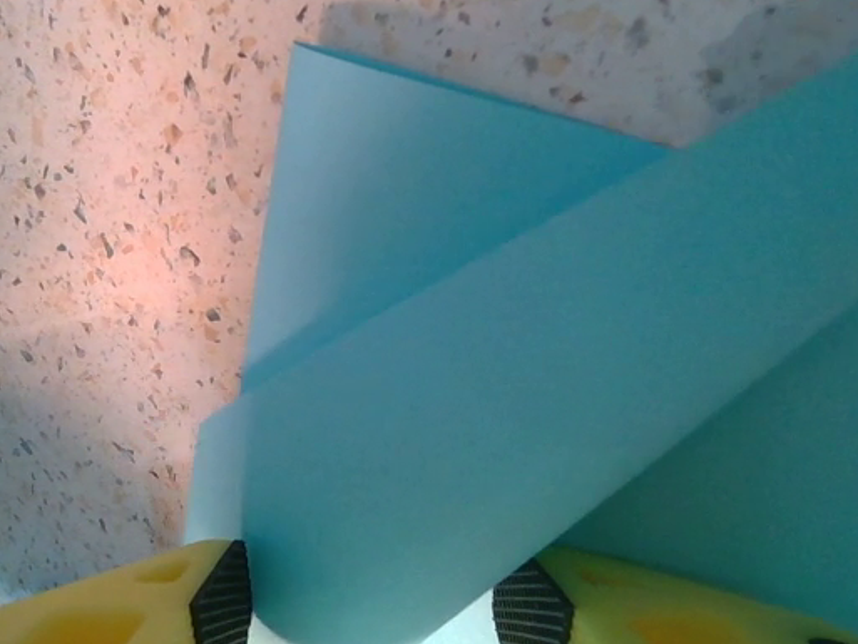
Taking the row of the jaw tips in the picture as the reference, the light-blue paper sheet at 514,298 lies above it.
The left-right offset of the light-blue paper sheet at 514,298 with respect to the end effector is 0.6 inches to the right.
